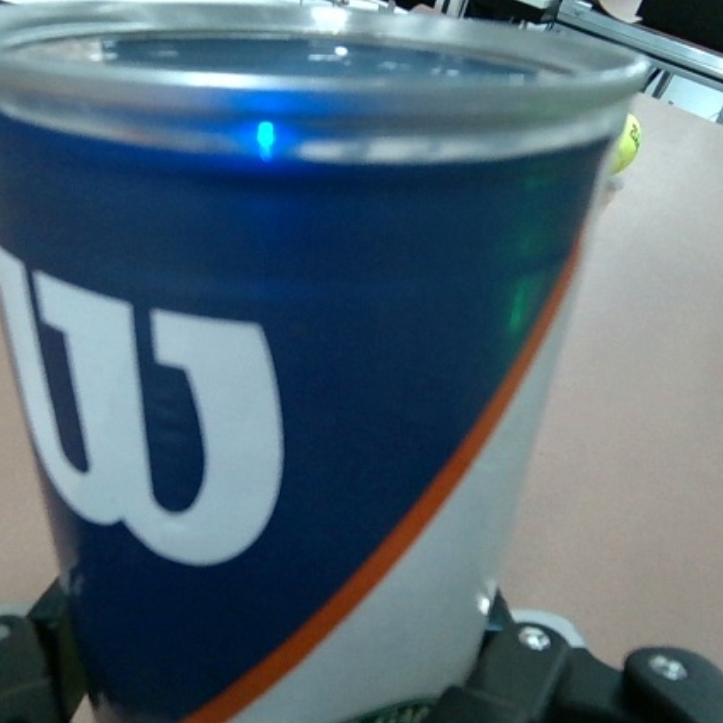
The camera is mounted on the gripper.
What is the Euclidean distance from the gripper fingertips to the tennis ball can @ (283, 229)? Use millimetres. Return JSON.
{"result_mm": 121}
